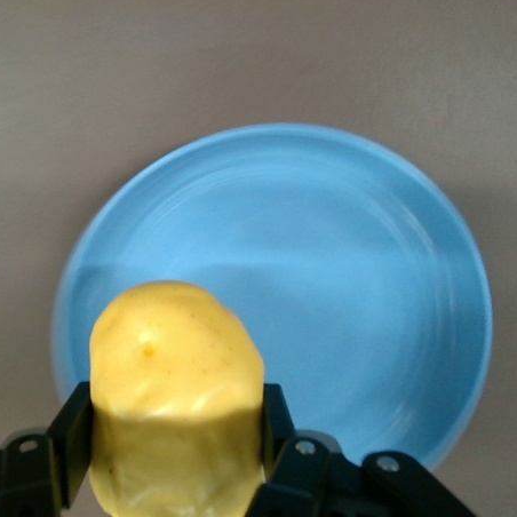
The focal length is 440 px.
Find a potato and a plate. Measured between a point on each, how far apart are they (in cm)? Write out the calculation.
Potato: pixel (176, 363), depth ≈ 13.1 cm
Plate: pixel (347, 264), depth ≈ 22.0 cm
Difference in the image plane ≈ 8.2 cm
Depth difference = 22.0 − 13.1 = 8.9 cm
Distance = √(difference in the image plane² + depth difference²) = √(8.2² + 8.9²) = 12.1 cm
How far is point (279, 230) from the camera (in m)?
0.217
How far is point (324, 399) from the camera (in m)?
0.234
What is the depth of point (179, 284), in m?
0.149
